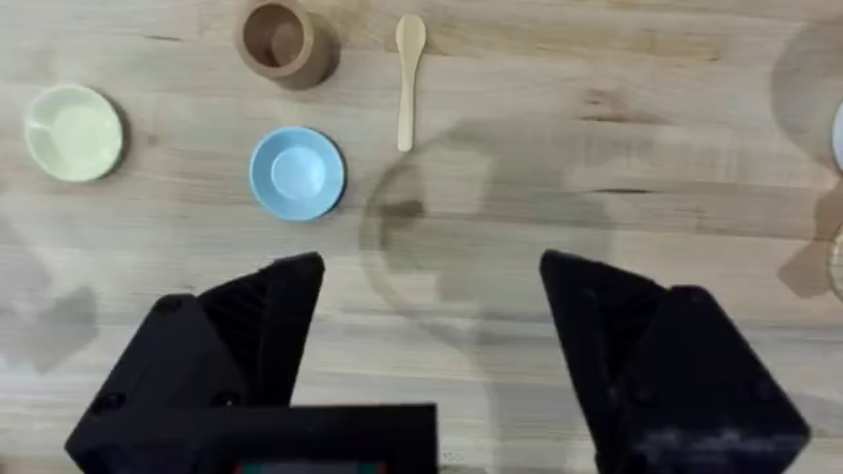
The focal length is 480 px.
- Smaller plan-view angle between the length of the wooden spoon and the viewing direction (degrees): 2
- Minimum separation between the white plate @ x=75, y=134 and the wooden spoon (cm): 22.7
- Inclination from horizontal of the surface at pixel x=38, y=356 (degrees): 0
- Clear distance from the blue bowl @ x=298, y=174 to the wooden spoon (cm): 4.7
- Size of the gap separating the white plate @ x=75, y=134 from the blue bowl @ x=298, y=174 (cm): 10.6
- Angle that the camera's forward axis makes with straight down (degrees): 8
